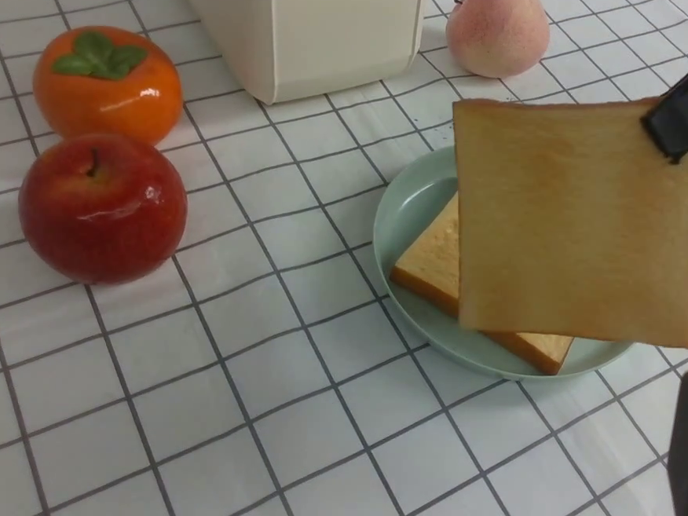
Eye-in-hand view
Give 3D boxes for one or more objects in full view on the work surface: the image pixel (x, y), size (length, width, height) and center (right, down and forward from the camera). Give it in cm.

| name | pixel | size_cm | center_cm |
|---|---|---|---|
| red apple | [100, 209] | [7.6, 5.7, 7.4] | [-12.3, -1.7, 40.7] |

